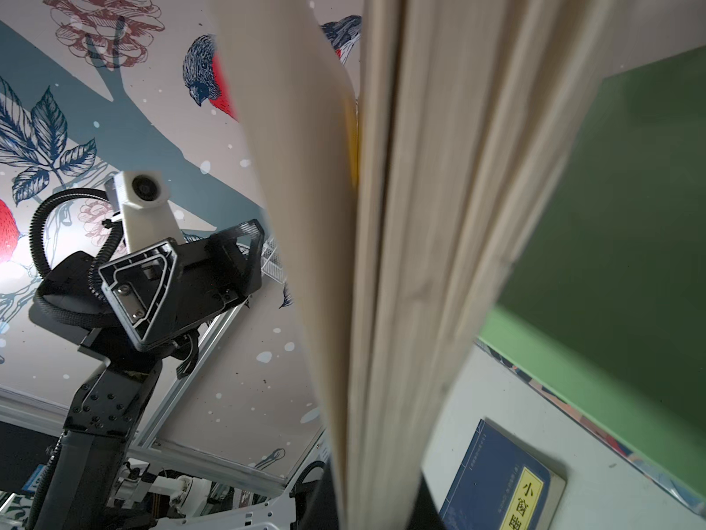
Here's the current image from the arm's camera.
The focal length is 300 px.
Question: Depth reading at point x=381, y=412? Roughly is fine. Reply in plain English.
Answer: Point x=381, y=412 has a depth from the camera of 6 cm.

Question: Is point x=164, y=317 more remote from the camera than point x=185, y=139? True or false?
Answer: false

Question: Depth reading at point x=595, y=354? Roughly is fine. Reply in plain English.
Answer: In this image, the depth of point x=595, y=354 is roughly 12 cm.

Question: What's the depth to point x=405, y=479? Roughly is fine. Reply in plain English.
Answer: The distance from the camera to point x=405, y=479 is 7 cm.

